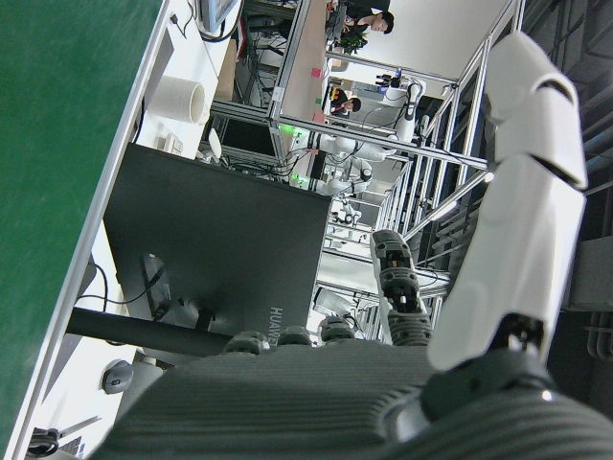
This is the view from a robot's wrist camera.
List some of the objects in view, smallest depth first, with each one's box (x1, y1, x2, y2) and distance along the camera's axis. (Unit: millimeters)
black monitor: [104, 145, 330, 345], 612 mm
white paper roll: [148, 76, 209, 123], 868 mm
gray computer mouse: [102, 360, 133, 394], 1004 mm
black cable: [199, 0, 245, 43], 1085 mm

